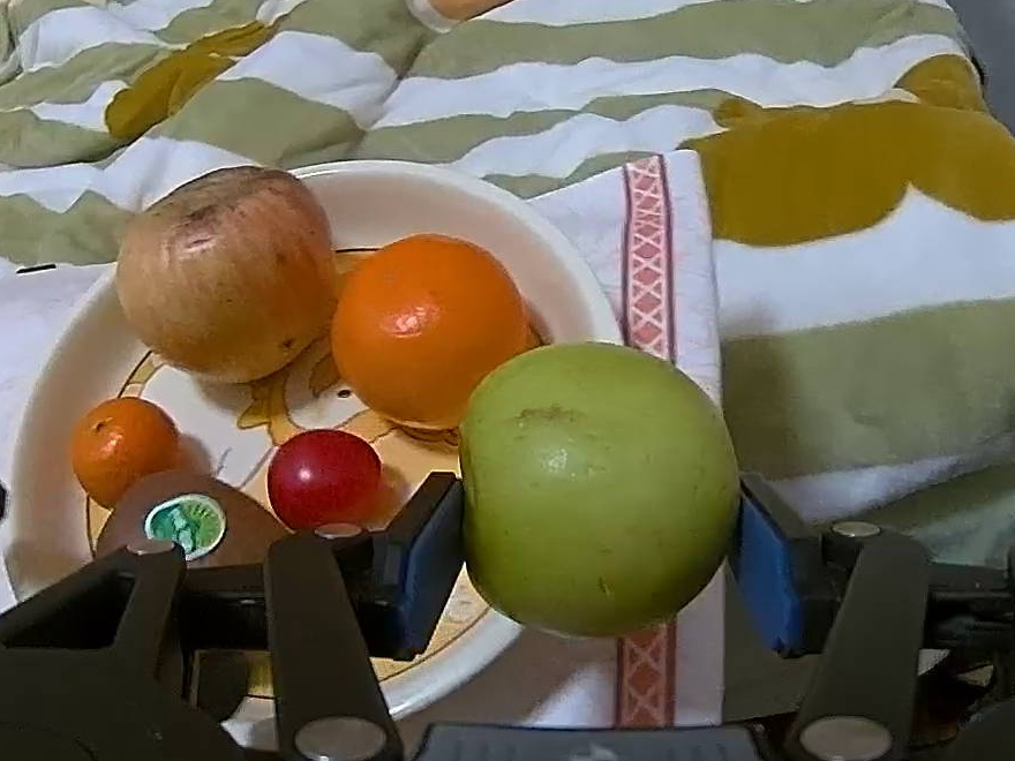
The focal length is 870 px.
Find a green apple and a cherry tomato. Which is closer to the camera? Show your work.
Green apple: pixel (600, 465), depth ≈ 11.6 cm
Cherry tomato: pixel (324, 475), depth ≈ 22.1 cm
Compare the depths: 11.6 < 22.1
Answer: green apple
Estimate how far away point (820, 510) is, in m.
0.415
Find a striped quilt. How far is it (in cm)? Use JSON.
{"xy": [523, 1], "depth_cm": 76.9}
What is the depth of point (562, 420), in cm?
12.0
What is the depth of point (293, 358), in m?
0.278
